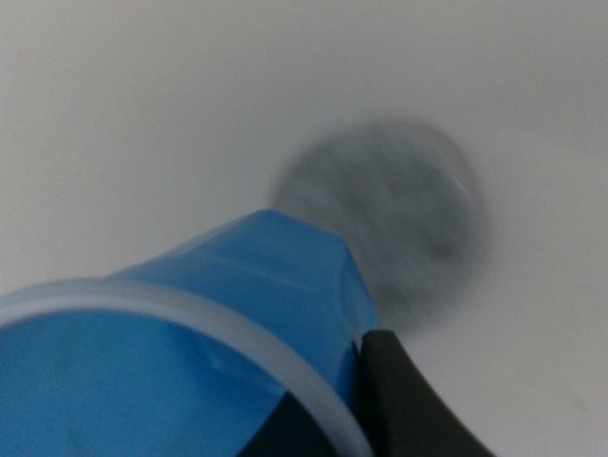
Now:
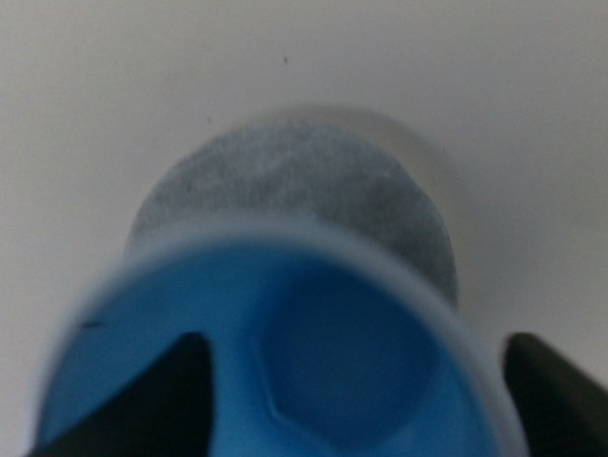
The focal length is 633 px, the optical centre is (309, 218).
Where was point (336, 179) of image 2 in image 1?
[407, 171]
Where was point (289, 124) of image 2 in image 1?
[380, 136]
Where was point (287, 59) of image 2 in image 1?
[380, 96]
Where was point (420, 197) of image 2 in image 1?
[461, 185]
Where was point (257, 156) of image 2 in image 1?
[359, 155]
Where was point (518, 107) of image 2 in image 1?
[530, 130]
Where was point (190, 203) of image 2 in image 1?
[315, 182]
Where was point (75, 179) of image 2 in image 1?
[245, 165]
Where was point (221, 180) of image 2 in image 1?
[335, 169]
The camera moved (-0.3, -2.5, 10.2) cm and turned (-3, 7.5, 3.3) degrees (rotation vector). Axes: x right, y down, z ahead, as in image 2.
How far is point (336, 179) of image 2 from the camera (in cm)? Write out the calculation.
Same point in image 1: (407, 171)
Lens distortion: small
Corrected for the turn = (407, 171) rotated by (3, -7.5, -3.3) degrees = (320, 135)
Shift in y = 135 - 179 = -44 px
Pixels from centre = 135 - 218 = -83 px
Depth = (focal length × move down - pixels from centre × move ahead) / shift = (633 × (-2.5) - (-83) × 10.2) / (-44) = (-1582.5 - (-846.6)) / (-44) = -735.9 / (-44) = 16.7 cm
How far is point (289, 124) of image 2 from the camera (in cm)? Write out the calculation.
Same point in image 1: (380, 136)
Lens distortion: small
Corrected for the turn = (380, 136) rotated by (3, -7.5, -3.3) degrees = (291, 101)
Shift in y = 101 - 124 = -23 px
Pixels from centre = 101 - 218 = -117 px
Depth = (focal length × move down - pixels from centre × move ahead) / shift = (633 × (-2.5) - (-117) × 10.2) / (-23) = (-1582.5 - (-1193.4)) / (-23) = -389.1 / (-23) = 16.9 cm
